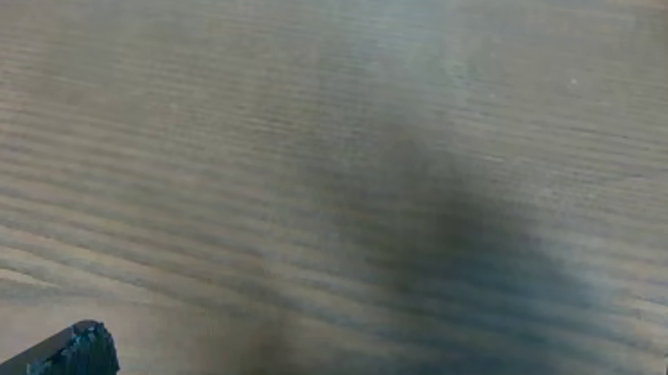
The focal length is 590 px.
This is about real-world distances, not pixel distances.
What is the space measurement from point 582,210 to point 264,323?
4.89 inches

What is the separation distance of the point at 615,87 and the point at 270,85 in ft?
0.497

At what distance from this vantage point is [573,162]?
0.228 m

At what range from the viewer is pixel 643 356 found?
190 mm

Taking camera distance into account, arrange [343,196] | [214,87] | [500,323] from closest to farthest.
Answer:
[500,323], [343,196], [214,87]

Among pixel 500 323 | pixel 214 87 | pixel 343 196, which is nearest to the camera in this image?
pixel 500 323

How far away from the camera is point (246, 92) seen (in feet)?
0.828

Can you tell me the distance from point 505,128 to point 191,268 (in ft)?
0.441

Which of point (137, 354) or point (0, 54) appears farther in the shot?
point (0, 54)

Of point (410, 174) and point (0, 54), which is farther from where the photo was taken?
point (0, 54)

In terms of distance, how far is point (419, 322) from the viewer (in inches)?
7.86

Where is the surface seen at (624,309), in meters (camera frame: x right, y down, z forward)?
(0.101, 0.042, 0.198)

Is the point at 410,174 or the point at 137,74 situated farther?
the point at 137,74

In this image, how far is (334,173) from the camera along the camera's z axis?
230 mm

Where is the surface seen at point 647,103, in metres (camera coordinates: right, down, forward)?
(0.136, -0.037, 0.241)

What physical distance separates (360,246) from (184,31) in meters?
0.135

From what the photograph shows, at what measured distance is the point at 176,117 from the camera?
24.7 centimetres

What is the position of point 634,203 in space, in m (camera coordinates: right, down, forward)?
(0.116, 0.006, 0.217)

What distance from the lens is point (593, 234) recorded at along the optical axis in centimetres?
21.2

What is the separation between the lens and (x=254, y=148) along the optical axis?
0.238 m

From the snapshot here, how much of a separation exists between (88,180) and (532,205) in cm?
17.1

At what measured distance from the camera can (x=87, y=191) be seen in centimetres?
23.1

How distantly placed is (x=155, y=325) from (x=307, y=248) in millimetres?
57
